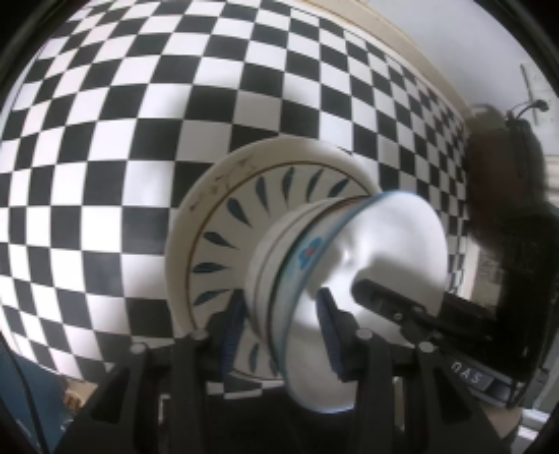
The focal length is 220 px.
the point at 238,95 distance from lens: 17.0cm
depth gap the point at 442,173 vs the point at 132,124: 18.4cm
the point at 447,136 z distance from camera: 33.2cm
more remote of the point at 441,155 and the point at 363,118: the point at 441,155
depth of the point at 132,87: 12.8cm
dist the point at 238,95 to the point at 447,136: 44.4cm
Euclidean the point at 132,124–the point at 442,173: 48.2cm
